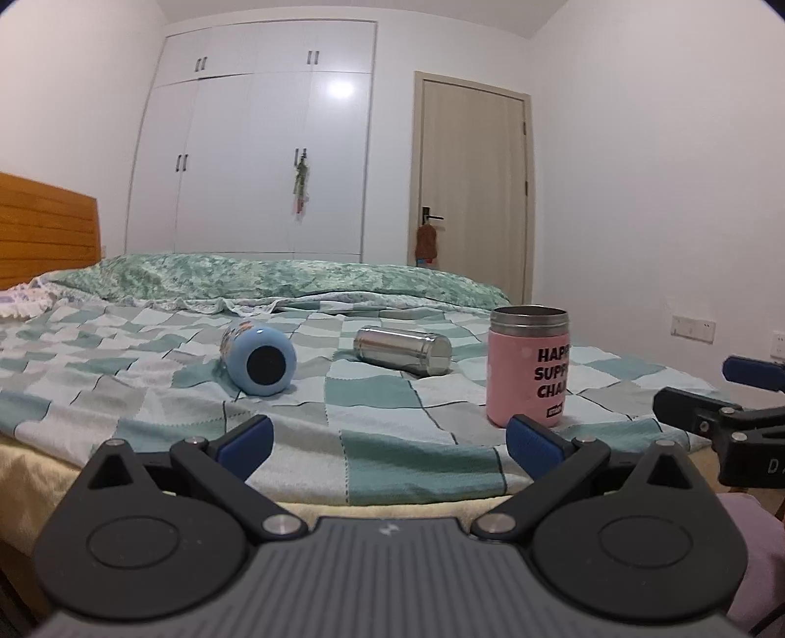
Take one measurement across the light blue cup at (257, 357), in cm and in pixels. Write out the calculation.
Actual span ≈ 7.6 cm
Edge pixels: (242, 390), (271, 327)
Apparent span = √((271 − 242)² + (390 − 327)²) = 69 px
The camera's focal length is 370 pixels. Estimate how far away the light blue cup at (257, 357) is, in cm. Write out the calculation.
Depth = focal length × actual span / apparent span = 370 × 7.6 / 69 = 40.8 cm
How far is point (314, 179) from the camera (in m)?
2.199
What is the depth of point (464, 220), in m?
2.381
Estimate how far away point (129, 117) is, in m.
1.757
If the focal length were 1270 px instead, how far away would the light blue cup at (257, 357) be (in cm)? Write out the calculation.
Depth = focal length × actual span / apparent span = 1270 × 7.6 / 69 = 139.9 cm
